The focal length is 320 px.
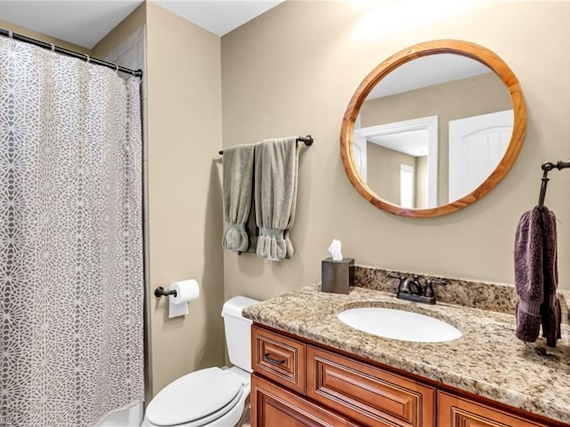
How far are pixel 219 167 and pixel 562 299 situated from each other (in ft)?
5.97

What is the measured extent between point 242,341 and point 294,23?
1.74 m

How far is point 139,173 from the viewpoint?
1.77 m

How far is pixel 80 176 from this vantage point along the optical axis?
5.14ft

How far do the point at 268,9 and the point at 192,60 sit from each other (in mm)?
546

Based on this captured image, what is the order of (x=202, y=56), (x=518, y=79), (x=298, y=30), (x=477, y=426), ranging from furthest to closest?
(x=202, y=56) > (x=298, y=30) > (x=518, y=79) > (x=477, y=426)

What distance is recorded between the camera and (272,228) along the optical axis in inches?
67.4

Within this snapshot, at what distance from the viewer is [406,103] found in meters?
1.34

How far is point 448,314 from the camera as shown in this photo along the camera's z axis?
1094mm

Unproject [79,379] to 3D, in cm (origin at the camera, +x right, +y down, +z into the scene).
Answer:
(-98, 79, 154)

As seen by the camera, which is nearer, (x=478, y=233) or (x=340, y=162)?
(x=478, y=233)

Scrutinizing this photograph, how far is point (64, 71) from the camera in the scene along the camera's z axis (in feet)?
5.02

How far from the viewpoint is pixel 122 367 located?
5.55 ft

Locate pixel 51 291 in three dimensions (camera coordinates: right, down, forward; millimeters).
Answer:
(-1062, 355, 1470)

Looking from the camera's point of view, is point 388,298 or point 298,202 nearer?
point 388,298

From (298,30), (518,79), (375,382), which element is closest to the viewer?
(375,382)

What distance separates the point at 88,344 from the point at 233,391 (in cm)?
74

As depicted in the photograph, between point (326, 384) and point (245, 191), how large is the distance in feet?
3.69

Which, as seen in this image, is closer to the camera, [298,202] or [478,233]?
[478,233]

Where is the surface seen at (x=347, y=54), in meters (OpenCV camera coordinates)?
(0.30, -0.75, 1.50)

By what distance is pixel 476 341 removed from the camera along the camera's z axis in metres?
0.88

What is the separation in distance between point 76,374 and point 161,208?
0.89m

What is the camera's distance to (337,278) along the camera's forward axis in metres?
1.37
